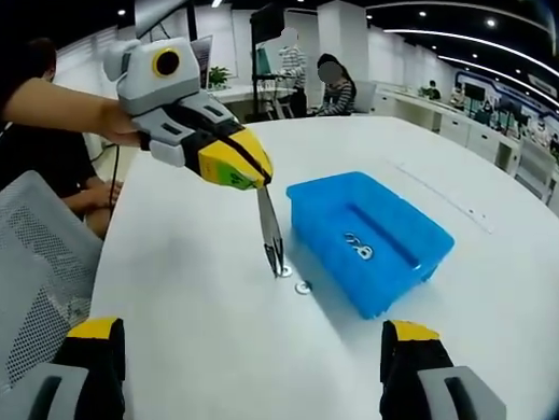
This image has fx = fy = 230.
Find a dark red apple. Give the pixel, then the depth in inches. No dark red apple in view, so I can't say.
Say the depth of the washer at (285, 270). 9.0 inches
